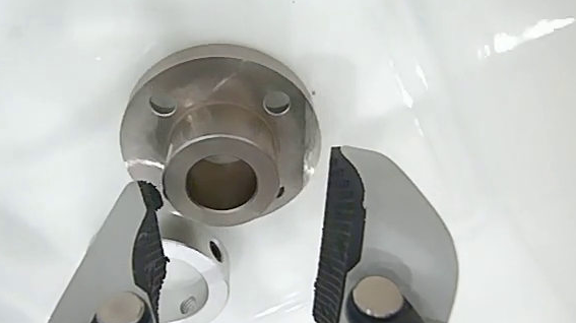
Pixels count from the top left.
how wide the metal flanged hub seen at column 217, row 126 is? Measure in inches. ~2 inches.
